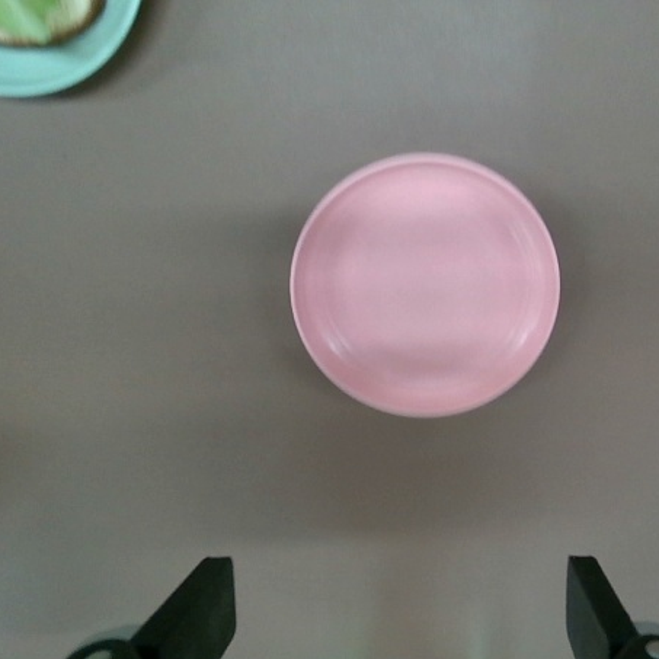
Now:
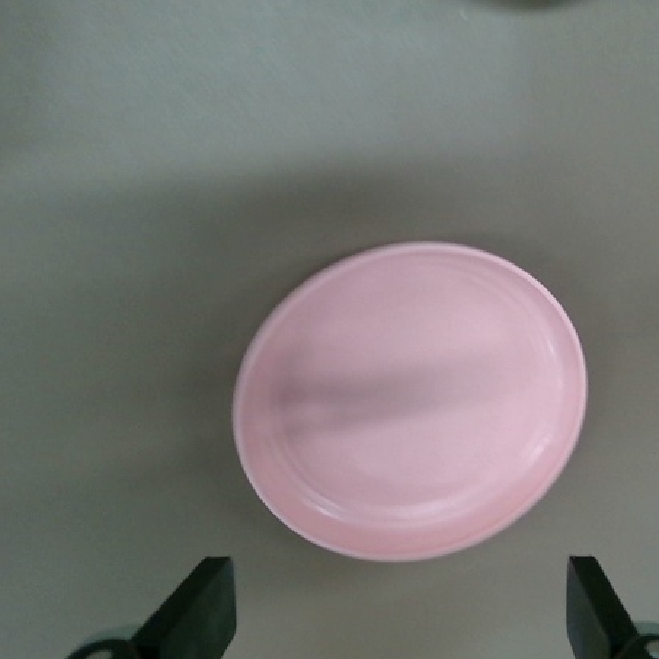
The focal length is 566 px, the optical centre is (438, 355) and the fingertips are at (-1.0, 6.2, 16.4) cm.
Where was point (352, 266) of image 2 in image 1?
[393, 165]
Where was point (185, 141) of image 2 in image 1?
[285, 66]
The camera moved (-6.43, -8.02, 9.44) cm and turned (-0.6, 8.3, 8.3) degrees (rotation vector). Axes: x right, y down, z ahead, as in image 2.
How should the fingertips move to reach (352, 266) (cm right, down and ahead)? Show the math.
Match in image 1: (393, 165)
Lens distortion: small
With the camera's turn undone = (393, 165) rotated by (0.6, -8.3, -8.3) degrees = (280, 168)
Shift in y = 168 - 266 = -98 px
Pixels from centre = 168 - 355 = -187 px
Depth = (focal length × move down - pixels from centre × move ahead) / shift = (566 × (-8.02) - (-187) × 9.44) / (-98) = (-4539.32 - (-1765.28)) / (-98) = -2774.04 / (-98) = 28.3 cm
Right of the camera = (x - centre x) × depth / focal length = (352 - 438) × 28.3 / 566 = -4.3 cm
Down from the camera = (y - centre y) × depth / focal length = (266 - 355) × 28.3 / 566 = -4.5 cm
From the fingertips = (right, down, depth) - fingertips = (-4.3, -4.5, 28.3) - (-1.0, 6.2, 16.4) = (-3.3, -10.7, 11.9) cm
Between the fingers? no
